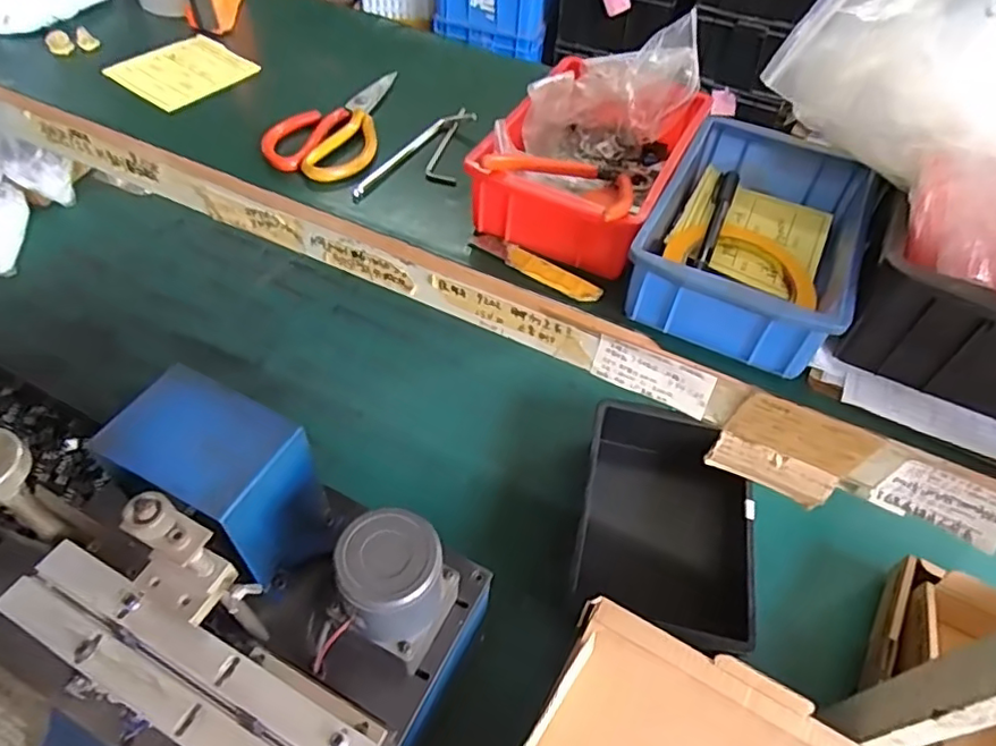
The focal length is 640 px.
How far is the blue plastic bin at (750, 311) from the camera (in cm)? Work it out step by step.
Edges: (636, 234), (853, 316)
Physical size across the line of sight: about 16.1 cm
Size in pixels = sqrt((853 - 636)^2 + (316 - 234)^2) = 232 px
Depth = focal length * physical size / size in pixels = 640 * 16.1 / 232 = 44.4 cm
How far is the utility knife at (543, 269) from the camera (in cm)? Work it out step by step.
Edges: (472, 236), (599, 299)
Physical size across the line of sight: about 10.2 cm
Size in pixels = sqrt((599 - 472)^2 + (299 - 236)^2) = 142 px
Depth = focal length * physical size / size in pixels = 640 * 10.2 / 142 = 46.0 cm
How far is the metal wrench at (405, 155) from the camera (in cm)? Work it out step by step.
Edges: (351, 195), (470, 112)
Physical size across the line of sight: about 12.1 cm
Size in pixels = sqrt((470 - 351)^2 + (195 - 112)^2) = 145 px
Depth = focal length * physical size / size in pixels = 640 * 12.1 / 145 = 53.4 cm
